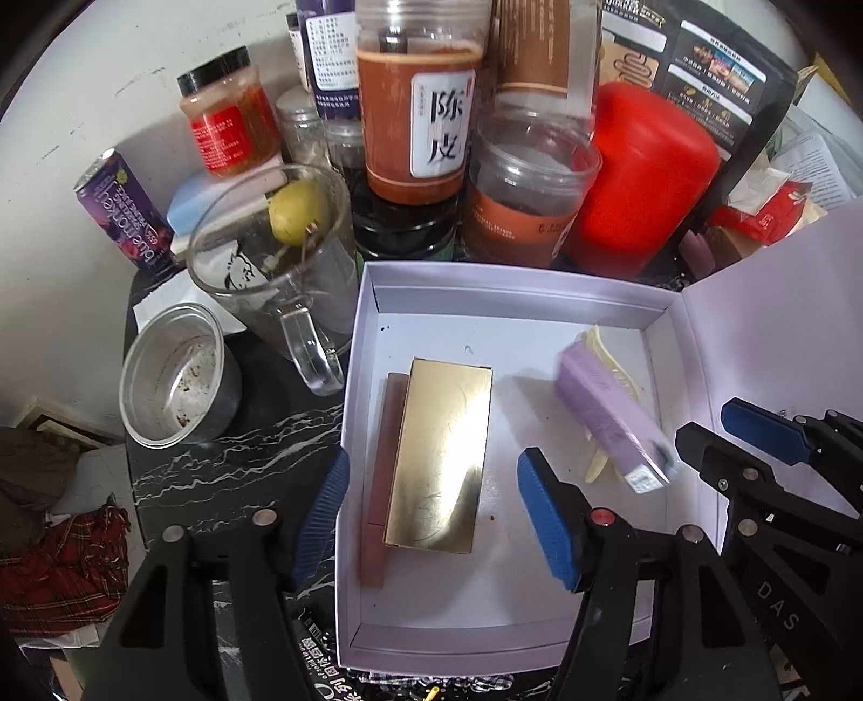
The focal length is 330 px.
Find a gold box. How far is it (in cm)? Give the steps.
Location: (445, 424)
Endpoints: (397, 450), (482, 463)
Span in the image = sqrt((482 - 397)**2 + (463 - 450)**2) = 86 px
Real span ~ 4.3 cm
Distance from the camera = focal length * real span / span in the image = 330 * 4.3 / 86 = 16.5 cm
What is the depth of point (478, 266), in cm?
18.2
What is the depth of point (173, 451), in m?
0.19
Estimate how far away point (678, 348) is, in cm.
18.7
